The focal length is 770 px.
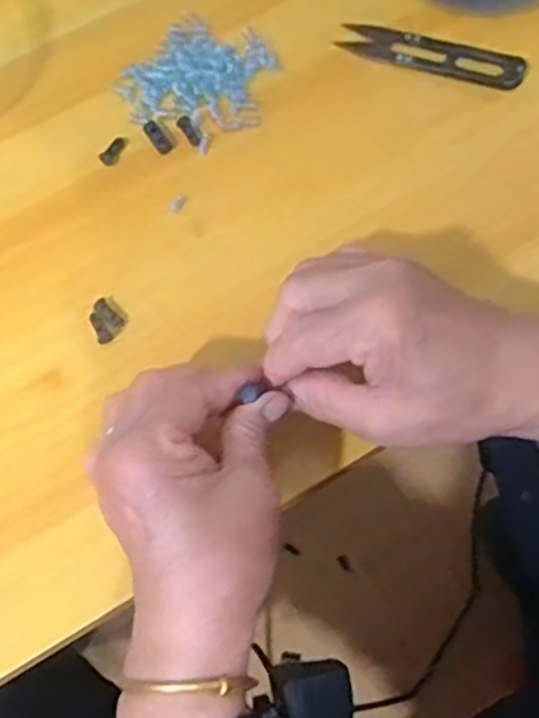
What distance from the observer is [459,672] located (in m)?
0.710

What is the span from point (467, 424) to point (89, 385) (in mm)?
173

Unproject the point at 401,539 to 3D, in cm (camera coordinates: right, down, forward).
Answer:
(13.7, 18.9, 79.3)

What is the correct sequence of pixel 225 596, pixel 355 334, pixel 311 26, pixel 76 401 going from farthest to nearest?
pixel 311 26, pixel 76 401, pixel 355 334, pixel 225 596

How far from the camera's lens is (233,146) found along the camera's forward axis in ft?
1.349

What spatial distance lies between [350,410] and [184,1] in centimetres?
28.0

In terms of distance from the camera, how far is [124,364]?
363 millimetres

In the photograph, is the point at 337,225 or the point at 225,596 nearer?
the point at 225,596

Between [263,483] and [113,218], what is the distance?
0.180m

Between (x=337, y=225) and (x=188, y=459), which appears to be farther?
(x=337, y=225)

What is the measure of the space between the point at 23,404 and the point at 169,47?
210mm

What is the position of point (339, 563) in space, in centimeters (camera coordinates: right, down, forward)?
(7.2, 21.3, 78.5)

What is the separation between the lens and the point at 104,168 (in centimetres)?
40.6

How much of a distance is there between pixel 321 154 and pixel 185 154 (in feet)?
0.228

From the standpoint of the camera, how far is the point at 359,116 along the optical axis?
413mm

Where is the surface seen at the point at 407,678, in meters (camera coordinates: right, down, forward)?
(0.140, 0.322, 0.753)

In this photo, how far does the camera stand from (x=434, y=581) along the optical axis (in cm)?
78.3

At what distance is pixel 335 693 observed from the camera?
0.923ft

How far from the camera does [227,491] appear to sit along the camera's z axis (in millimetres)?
270

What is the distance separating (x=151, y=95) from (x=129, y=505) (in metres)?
0.242

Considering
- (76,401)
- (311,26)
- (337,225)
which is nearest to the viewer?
(76,401)

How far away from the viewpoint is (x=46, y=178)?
1.327ft

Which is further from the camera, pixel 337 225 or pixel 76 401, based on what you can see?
pixel 337 225
